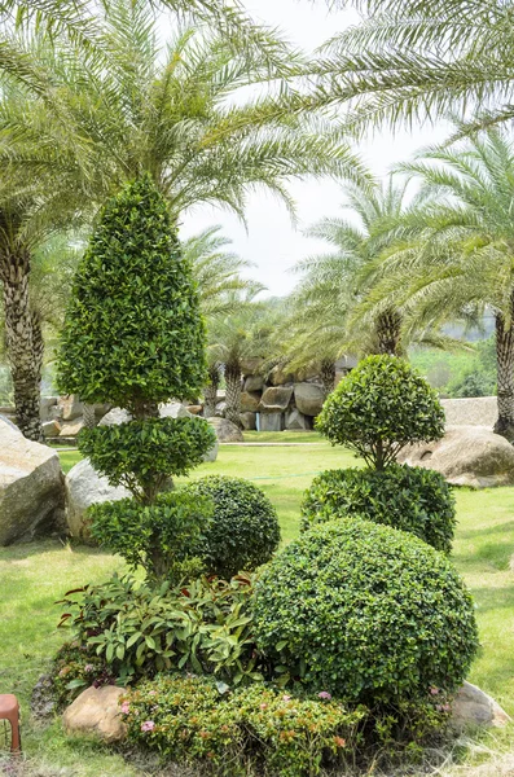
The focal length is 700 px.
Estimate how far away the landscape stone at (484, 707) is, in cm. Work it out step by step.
Edge pixels: (451, 718), (510, 718)
Actual size ≈ 33.4 cm
Apparent size = 510 - 451 = 59 px
Depth = focal length × actual size / apparent size = 700 × 33.4 / 59 = 396.3 cm
